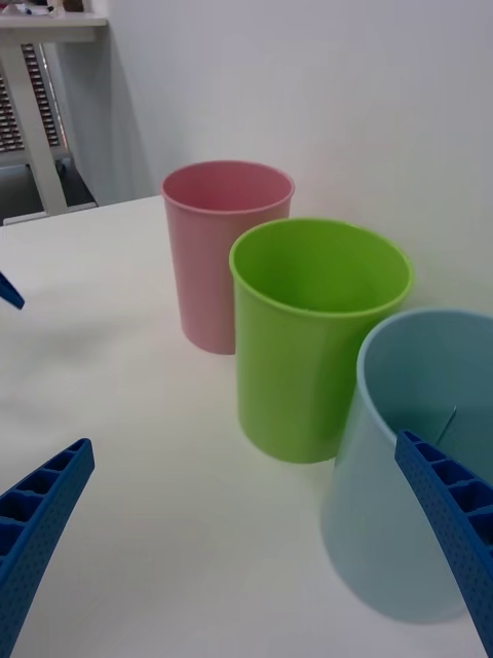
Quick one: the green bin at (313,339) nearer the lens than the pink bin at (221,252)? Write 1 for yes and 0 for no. 1
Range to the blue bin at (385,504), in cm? approx. 26.9 centimeters
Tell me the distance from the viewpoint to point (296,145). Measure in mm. approx. 611 millimeters
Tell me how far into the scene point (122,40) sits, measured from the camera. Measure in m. approx. 1.245 meters
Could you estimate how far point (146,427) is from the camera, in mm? approx. 498 millimeters
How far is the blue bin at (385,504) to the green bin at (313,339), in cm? approx. 13.2 centimeters
